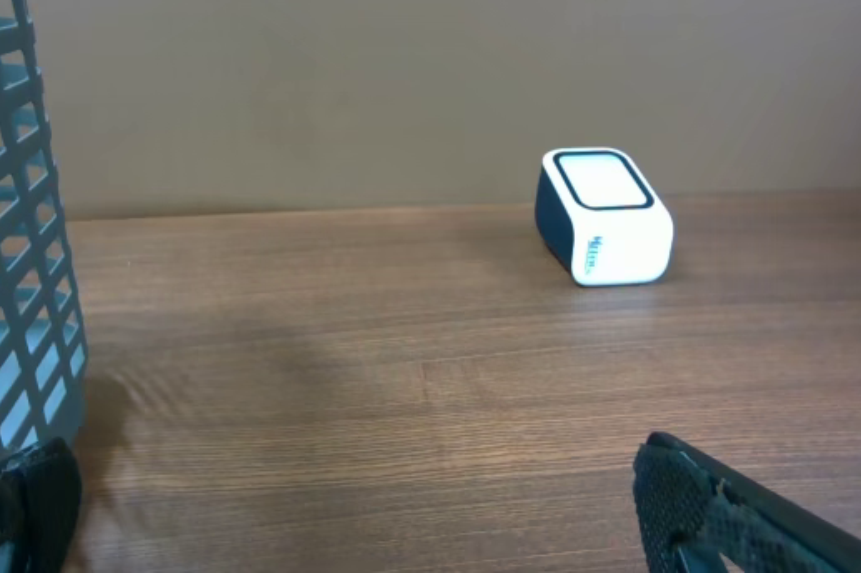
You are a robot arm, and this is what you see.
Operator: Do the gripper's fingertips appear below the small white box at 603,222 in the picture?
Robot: Yes.
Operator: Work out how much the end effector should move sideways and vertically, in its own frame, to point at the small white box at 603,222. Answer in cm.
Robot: The gripper should go 20.2 centimeters right and 8.7 centimeters down.
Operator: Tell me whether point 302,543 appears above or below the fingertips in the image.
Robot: In the image, point 302,543 is below the fingertips.
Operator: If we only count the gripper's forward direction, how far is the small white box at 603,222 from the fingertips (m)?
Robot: About 0.353 meters.
